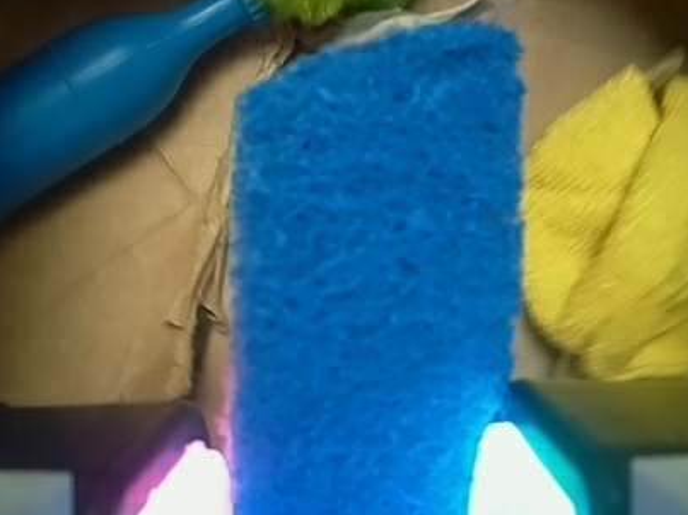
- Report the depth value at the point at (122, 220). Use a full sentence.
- The camera is separated from the point at (122, 220) by 16.2 cm.
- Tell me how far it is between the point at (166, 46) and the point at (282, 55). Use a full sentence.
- The distance from the point at (166, 46) to the point at (282, 55) is 3.6 cm.
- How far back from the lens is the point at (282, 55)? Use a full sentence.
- Measured from the camera, the point at (282, 55) is 16.8 cm away.
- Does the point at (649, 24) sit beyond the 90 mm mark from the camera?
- Yep
